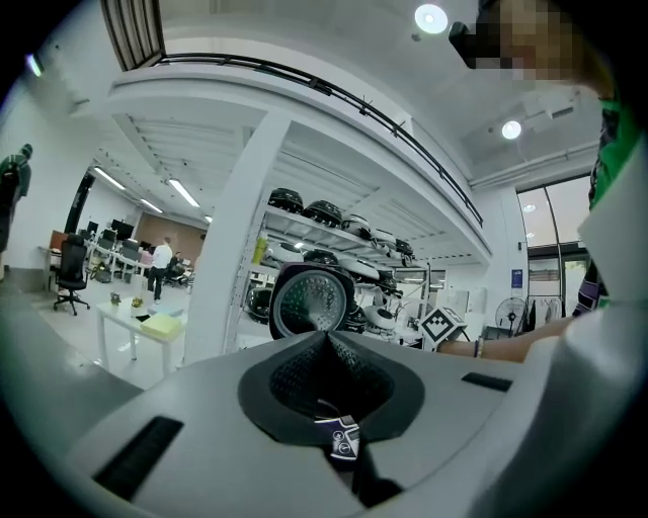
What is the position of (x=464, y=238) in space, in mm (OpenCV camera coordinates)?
(2652, -395, 2273)

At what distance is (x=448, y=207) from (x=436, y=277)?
386.7 centimetres

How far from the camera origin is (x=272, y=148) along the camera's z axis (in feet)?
3.082

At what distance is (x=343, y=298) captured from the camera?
1.622 ft

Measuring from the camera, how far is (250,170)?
87.5 centimetres

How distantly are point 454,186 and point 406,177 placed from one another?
7.617ft

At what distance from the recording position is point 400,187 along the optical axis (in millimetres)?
1613

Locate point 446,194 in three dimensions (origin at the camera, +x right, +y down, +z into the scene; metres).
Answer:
(1.786, -0.940, 1.784)

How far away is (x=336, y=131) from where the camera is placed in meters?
1.174

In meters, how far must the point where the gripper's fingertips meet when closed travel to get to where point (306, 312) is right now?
0.366

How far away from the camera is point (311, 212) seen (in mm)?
1183

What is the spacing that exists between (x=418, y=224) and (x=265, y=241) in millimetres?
3017

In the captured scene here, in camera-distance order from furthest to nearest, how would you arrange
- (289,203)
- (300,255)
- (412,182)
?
(412,182), (300,255), (289,203)

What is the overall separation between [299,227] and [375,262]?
132.3 centimetres

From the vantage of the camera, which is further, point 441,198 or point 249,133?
point 441,198

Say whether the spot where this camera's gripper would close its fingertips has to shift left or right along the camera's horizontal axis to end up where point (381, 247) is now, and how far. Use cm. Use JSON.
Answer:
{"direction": "right", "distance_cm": 52.2}

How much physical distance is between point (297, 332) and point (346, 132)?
1.672 m

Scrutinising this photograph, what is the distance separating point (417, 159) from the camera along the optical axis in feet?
4.882

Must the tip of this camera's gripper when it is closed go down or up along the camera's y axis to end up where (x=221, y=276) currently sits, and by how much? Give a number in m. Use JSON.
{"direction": "down", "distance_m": 0.047}

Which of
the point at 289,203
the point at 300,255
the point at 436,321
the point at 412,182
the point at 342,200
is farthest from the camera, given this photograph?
the point at 342,200

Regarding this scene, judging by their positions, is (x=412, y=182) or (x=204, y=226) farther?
(x=204, y=226)

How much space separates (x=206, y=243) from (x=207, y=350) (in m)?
0.641

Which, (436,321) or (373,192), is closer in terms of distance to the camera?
(436,321)

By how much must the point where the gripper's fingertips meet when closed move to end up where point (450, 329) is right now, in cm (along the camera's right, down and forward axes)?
(24.3, 8.5, 12.6)

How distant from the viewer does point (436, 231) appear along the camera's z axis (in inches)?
112.64

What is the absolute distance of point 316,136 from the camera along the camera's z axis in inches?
45.90

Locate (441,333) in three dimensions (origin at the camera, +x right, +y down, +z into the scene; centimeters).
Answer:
(23.8, 14.9, 24.5)
